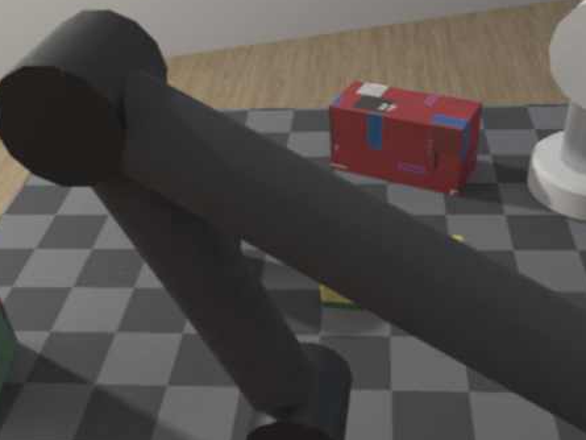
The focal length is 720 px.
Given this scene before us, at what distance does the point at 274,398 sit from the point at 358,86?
0.476 metres

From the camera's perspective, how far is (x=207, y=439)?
0.499m

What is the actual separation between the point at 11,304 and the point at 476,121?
0.467 metres

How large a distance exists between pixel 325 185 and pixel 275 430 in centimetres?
15.4

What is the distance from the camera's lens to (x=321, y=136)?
84.1 centimetres

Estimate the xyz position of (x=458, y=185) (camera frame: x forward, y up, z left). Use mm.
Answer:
(716, 35, -165)

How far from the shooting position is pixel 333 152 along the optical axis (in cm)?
76.7

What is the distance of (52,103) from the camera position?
0.269m

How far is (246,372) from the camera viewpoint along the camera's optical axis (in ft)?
1.153

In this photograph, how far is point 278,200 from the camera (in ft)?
0.860

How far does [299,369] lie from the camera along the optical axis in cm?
36.3

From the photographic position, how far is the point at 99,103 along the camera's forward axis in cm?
26.6

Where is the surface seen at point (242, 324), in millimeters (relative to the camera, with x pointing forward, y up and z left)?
(338, -49, 23)

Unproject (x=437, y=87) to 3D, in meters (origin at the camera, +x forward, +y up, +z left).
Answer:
(2.835, 0.515, -0.565)

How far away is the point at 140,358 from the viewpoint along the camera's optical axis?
1.860 feet
